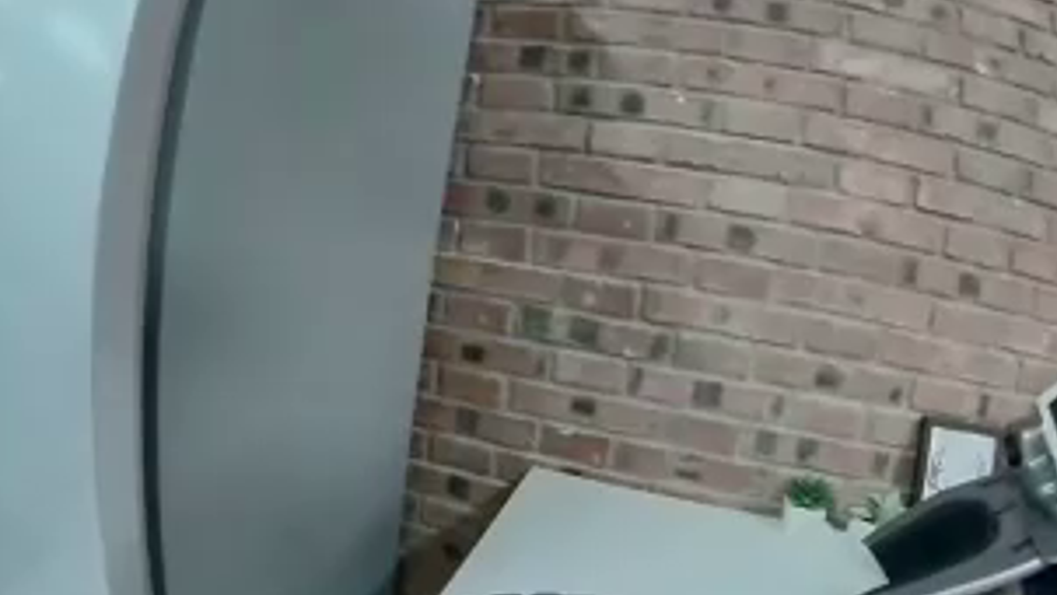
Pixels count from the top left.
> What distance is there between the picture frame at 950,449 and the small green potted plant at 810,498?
Around 0.246m.
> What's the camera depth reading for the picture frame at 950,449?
Approximately 0.668m.
